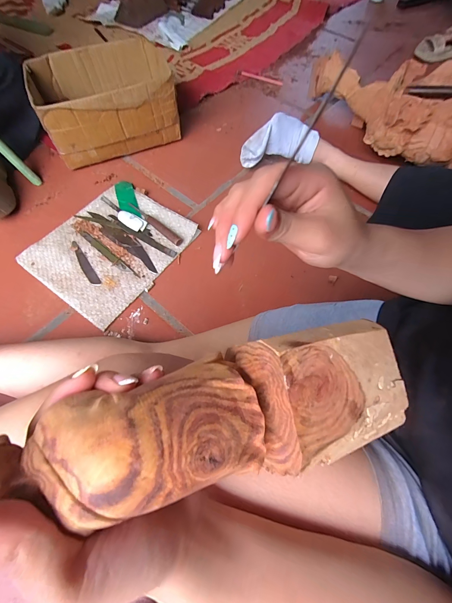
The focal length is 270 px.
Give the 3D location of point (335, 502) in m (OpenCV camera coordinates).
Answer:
(0.088, 0.162, 0.218)

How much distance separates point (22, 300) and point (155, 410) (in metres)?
0.59

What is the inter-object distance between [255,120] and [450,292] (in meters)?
0.77

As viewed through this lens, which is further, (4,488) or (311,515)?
(311,515)

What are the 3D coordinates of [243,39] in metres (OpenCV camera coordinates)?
(0.071, -1.033, 1.071)

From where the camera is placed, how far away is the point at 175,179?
2.388 feet

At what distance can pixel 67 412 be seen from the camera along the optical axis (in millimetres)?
129

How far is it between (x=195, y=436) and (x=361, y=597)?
16.8 centimetres

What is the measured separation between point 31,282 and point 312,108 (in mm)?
951

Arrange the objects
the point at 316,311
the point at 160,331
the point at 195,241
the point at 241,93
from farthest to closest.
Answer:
the point at 241,93 → the point at 195,241 → the point at 160,331 → the point at 316,311

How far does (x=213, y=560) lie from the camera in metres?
0.15

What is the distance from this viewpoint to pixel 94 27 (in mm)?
1129

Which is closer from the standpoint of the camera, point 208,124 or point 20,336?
point 20,336

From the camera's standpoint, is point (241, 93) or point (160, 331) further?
point (241, 93)

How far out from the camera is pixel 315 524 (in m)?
0.21

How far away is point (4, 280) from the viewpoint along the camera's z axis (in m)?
0.58

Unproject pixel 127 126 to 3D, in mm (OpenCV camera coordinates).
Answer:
(-250, -446, 691)

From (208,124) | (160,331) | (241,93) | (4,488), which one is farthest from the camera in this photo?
(241,93)

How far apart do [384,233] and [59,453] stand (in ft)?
0.89

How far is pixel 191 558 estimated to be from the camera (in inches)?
5.67

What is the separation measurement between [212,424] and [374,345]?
13.8 centimetres

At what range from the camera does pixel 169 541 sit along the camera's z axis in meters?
0.14

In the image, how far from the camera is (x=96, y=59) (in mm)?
744
